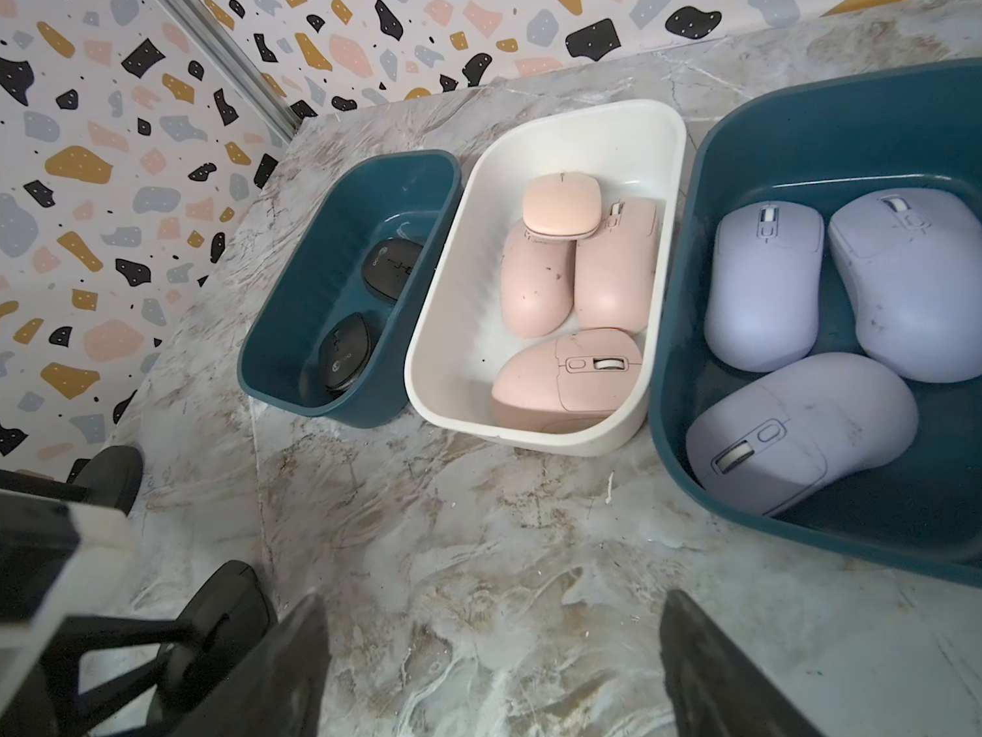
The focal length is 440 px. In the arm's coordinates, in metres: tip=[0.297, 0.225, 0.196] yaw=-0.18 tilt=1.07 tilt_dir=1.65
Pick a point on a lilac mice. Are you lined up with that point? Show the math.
Lilac mice: pixel (761, 282)
Going straight down, the gripper lands at: (639, 642)
Gap right in the image ≈ 0.100 m
Gap up in the image ≈ 0.164 m
Image right, in the arm's axes = (cos(yaw), sin(yaw)) = (cos(-0.18), sin(-0.18)) = (0.984, -0.179)
Image up, in the arm's axes = (-sin(yaw), cos(yaw)) = (0.179, 0.984)
Move = gap right × image right + gap up × image up = 0.100 × (0.984, -0.179) + 0.164 × (0.179, 0.984) = (0.128, 0.143) m
New position = tip + move = (0.297, 0.225) + (0.128, 0.143) = (0.425, 0.368) m
Distance to move = √(0.128² + 0.143²) = 0.192 m
Lined up (within 0.02 m)? 0.192 ≥ 0.02, so no
